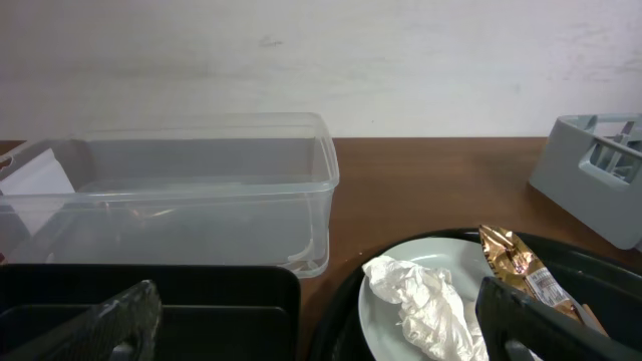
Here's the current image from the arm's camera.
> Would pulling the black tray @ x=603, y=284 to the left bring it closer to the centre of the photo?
Yes
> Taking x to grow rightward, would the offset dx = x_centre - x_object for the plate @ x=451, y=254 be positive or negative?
Negative
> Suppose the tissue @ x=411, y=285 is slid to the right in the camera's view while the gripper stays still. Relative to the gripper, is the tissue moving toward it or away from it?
Away from it
